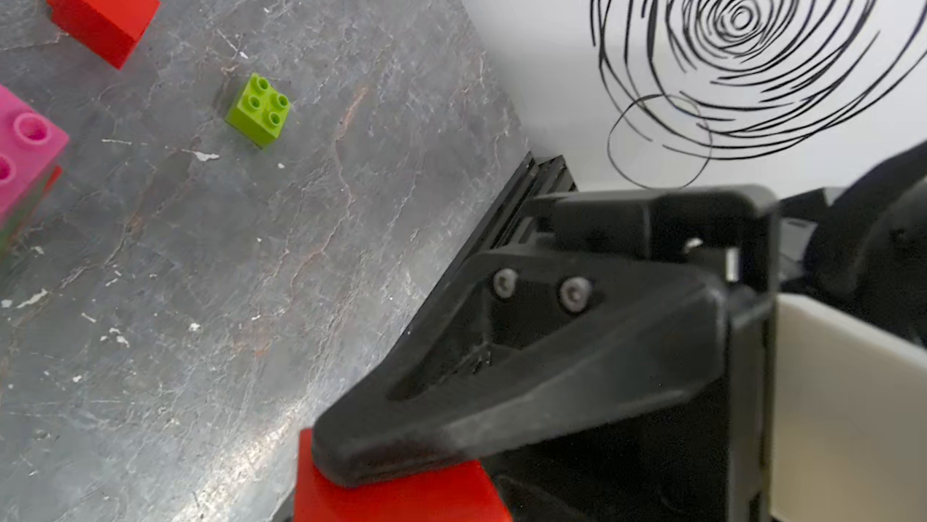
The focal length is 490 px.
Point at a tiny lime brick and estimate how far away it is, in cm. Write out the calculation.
Location: (256, 116)
Endpoints: (246, 135), (274, 89)
Span in pixels = √((274 − 246)² + (135 − 89)²) = 54 px
Physical span ≈ 3.6 cm
Distance from the camera = focal length × physical span ÷ span in pixels = 490 × 3.6 ÷ 54 = 32.7 cm
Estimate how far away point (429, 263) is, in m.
0.45
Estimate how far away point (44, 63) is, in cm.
26.3
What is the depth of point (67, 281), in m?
0.25
